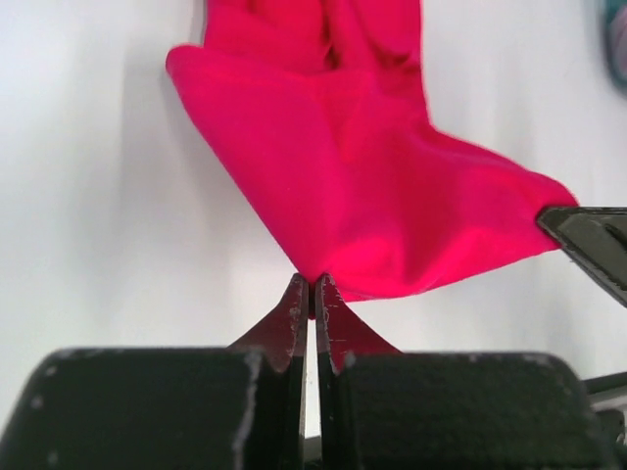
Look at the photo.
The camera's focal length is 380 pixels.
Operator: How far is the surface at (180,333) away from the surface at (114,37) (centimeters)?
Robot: about 21.1 cm
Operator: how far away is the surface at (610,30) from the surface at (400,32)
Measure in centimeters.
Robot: about 37.4 cm
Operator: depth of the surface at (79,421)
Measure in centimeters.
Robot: about 3.1 cm
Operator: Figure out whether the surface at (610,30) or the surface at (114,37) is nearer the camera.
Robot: the surface at (114,37)
